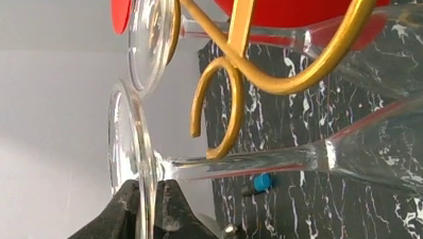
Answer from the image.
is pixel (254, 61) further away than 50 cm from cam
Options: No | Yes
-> Yes
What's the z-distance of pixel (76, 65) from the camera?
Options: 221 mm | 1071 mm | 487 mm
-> 1071 mm
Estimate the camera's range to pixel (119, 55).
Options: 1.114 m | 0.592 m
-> 1.114 m
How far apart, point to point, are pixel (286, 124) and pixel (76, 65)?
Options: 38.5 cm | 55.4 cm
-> 55.4 cm
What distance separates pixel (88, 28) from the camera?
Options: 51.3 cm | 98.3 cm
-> 98.3 cm
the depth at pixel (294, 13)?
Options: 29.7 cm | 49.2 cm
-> 29.7 cm
